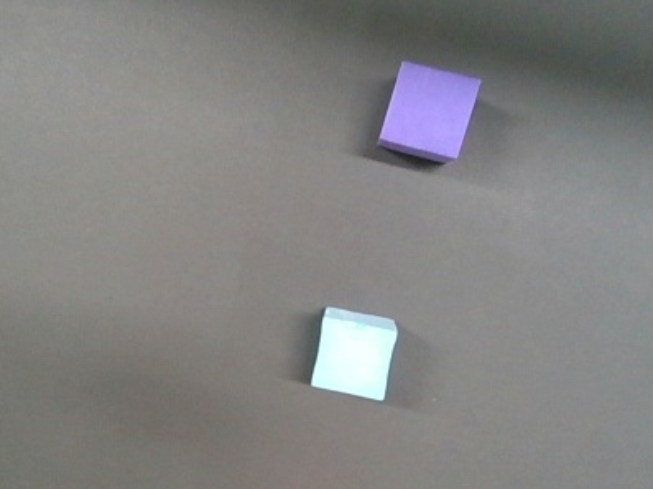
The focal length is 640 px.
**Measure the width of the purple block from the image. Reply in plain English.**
My estimate is 6.2 centimeters.

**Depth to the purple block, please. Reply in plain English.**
It's about 49.2 centimeters away.

